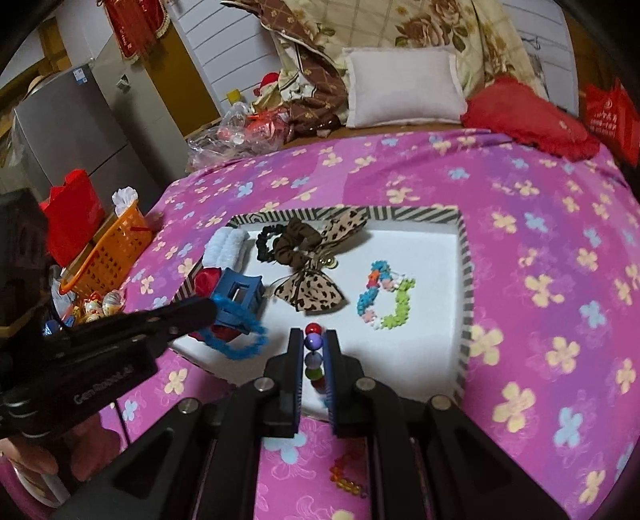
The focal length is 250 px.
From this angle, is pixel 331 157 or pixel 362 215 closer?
pixel 362 215

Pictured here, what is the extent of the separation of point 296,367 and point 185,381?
0.22 metres

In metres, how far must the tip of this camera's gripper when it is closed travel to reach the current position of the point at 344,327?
0.10

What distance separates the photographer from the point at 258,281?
262 millimetres

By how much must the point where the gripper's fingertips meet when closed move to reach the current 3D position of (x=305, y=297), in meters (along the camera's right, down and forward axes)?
(-0.005, -0.013, 0.108)

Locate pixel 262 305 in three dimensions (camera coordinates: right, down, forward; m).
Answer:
(-0.054, 0.036, 0.276)

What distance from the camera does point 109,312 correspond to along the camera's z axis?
368mm

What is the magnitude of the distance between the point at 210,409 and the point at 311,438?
135 millimetres

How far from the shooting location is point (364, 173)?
0.37m

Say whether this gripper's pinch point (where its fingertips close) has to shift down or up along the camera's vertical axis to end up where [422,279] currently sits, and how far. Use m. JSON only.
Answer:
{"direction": "up", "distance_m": 0.031}

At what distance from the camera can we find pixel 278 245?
270 mm

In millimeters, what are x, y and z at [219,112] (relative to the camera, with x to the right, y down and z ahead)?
(-465, -840, 1015)

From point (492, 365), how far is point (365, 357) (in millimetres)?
113

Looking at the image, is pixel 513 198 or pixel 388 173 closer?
pixel 513 198

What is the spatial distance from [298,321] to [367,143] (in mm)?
423

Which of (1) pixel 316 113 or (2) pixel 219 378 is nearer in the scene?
(2) pixel 219 378

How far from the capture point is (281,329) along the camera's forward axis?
24.7 cm

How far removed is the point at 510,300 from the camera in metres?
0.17

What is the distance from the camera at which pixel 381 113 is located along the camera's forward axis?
0.62 meters

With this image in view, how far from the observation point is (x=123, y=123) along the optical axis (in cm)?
108.7

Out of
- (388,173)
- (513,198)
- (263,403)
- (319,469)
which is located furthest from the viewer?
(388,173)

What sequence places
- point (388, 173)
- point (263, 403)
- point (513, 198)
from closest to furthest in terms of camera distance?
point (263, 403) < point (513, 198) < point (388, 173)

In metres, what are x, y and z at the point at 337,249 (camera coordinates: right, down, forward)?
(0.033, -0.028, 0.285)

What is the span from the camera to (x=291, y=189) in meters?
0.44

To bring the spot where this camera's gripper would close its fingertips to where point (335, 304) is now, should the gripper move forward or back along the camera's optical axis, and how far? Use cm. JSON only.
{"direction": "forward", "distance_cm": 9.6}

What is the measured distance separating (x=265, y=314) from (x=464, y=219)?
10.59 inches

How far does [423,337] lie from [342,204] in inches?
9.25
